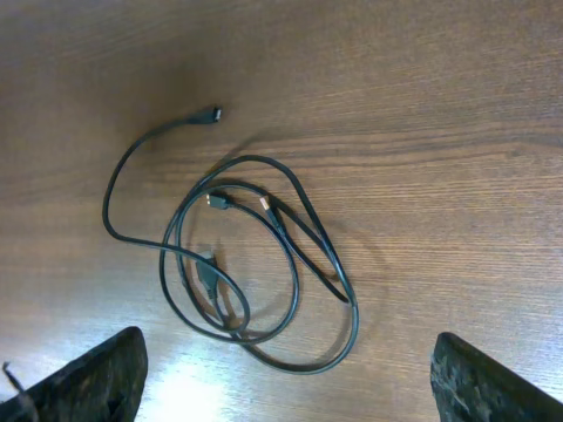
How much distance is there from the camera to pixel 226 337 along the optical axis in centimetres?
40.9

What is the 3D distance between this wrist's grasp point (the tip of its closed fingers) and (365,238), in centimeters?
25.5

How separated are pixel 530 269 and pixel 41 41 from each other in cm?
64.1

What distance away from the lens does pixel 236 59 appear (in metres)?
0.393

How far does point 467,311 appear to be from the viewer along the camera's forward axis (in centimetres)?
30.4

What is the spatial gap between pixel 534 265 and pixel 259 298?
244mm

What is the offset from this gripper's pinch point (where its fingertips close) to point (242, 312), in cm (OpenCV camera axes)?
(-4.3, 7.1, 30.5)

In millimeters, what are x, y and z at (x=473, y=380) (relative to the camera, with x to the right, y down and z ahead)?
(38, 33, 73)

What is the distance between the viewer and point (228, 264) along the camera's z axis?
0.405 m

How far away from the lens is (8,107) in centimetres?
57.0

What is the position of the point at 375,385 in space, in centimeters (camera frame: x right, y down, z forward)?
(8.5, 15.7, 34.0)

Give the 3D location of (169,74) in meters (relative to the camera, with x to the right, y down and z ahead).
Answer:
(-0.126, -0.154, 0.432)

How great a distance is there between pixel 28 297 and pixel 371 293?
506 mm

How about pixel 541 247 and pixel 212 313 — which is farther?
pixel 212 313

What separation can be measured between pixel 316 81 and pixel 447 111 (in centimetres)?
12.1

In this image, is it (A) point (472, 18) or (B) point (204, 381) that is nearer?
(A) point (472, 18)

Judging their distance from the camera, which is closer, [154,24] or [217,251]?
[217,251]

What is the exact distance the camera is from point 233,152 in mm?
397

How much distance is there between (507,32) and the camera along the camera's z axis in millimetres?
285

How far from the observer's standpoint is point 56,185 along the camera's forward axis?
52.5 cm

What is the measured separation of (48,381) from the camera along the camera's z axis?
6.6cm

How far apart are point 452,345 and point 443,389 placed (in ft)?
0.038

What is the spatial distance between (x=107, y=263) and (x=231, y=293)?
0.188 meters

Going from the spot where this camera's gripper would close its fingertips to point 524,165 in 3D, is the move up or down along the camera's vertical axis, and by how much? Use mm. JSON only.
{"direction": "up", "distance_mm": 69}

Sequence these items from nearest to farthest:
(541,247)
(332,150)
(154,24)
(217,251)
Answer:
(541,247) < (332,150) < (217,251) < (154,24)

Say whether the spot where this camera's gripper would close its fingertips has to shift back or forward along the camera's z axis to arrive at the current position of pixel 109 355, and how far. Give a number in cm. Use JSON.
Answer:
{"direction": "back", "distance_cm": 1.8}

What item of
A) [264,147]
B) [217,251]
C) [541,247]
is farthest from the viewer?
[217,251]
